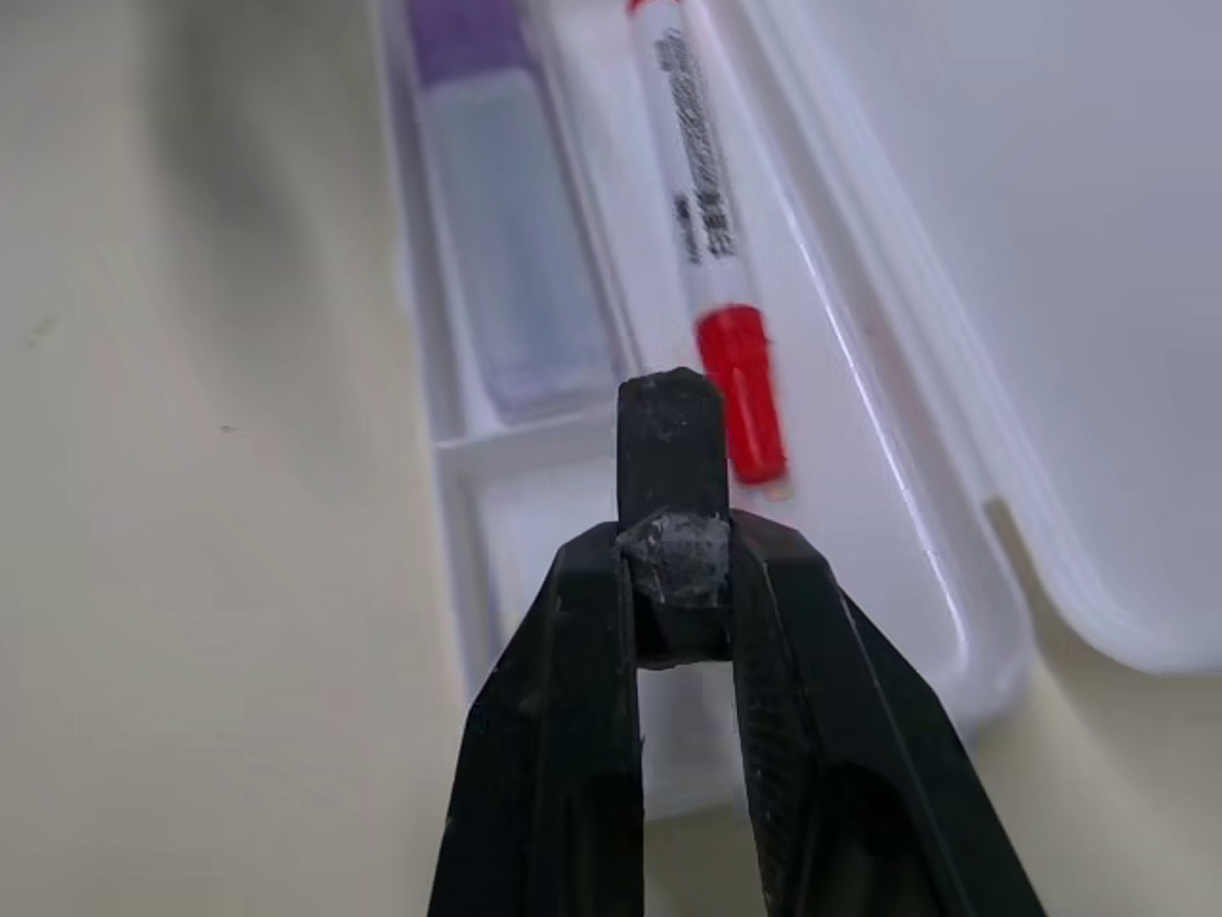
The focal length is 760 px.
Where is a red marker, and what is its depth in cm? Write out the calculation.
Pixel: (732, 339)
Edge pixels: (680, 245), (738, 233)
Apparent size = √((738 − 680)² + (245 − 233)²) = 59 px
Real size ≈ 1.2 cm
Distance from the camera = focal length × real size ÷ apparent size = 760 × 1.2 ÷ 59 = 15.5 cm
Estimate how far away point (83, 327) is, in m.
0.161
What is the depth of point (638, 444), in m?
0.100
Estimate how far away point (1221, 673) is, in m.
0.125
